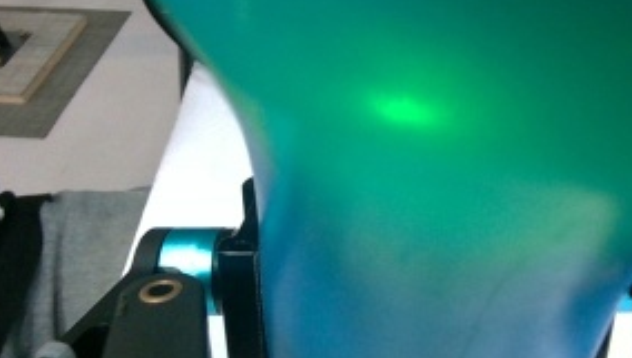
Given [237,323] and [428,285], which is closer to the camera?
[428,285]

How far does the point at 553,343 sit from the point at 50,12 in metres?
1.903

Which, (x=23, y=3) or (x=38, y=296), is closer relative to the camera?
(x=38, y=296)

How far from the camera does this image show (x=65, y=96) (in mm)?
1372

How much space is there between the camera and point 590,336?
0.072m

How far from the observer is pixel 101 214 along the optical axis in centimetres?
37.1

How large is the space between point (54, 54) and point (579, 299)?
1.673 m

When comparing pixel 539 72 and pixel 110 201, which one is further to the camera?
pixel 110 201

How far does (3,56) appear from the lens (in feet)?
4.826

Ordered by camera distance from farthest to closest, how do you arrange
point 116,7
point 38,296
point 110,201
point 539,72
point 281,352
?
1. point 116,7
2. point 110,201
3. point 38,296
4. point 281,352
5. point 539,72

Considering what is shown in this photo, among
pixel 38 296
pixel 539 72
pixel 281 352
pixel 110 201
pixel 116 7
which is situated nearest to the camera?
pixel 539 72

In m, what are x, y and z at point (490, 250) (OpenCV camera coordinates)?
(0.022, 0.009, 0.058)

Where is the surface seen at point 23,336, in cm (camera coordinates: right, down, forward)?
(-18.0, 9.8, 31.2)

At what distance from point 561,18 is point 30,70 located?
64.59 inches

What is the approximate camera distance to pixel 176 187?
253mm

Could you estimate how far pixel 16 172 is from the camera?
1.196m

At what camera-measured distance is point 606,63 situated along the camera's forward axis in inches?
1.88

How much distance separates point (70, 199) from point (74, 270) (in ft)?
0.226

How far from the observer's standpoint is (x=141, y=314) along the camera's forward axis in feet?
0.224

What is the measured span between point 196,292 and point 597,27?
0.063 m

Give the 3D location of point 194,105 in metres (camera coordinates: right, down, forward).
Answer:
(-0.072, -0.044, 0.296)

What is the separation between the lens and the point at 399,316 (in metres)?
0.067

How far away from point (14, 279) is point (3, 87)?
128.3 centimetres
